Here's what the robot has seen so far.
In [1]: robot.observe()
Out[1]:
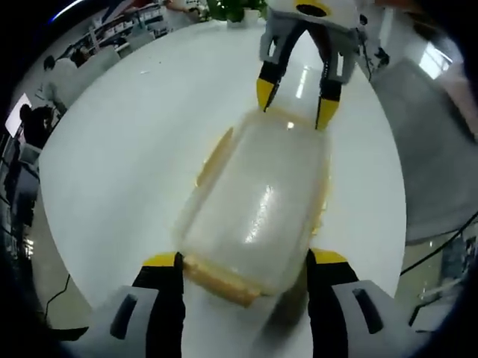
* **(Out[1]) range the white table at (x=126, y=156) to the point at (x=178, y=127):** 83 mm
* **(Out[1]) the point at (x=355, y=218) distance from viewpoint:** 130 mm
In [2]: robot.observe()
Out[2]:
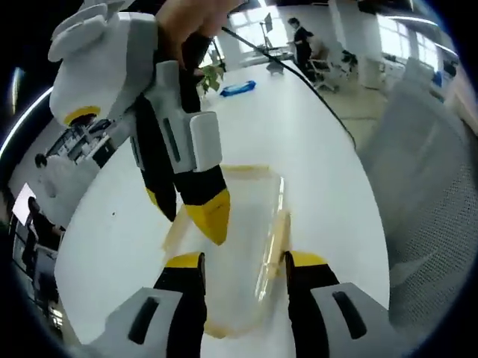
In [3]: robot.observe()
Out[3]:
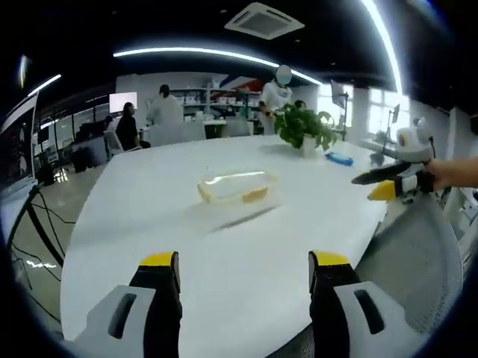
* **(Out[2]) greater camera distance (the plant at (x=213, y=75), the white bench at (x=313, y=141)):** the plant
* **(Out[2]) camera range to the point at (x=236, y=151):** 344 mm
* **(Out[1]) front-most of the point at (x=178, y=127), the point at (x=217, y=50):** the point at (x=178, y=127)
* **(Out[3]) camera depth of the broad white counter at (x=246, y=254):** 256 mm
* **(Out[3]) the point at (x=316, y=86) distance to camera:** 4607 mm
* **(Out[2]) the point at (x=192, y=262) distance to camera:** 86 mm
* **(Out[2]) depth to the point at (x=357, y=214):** 174 mm
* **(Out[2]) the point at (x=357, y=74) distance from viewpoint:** 2358 mm
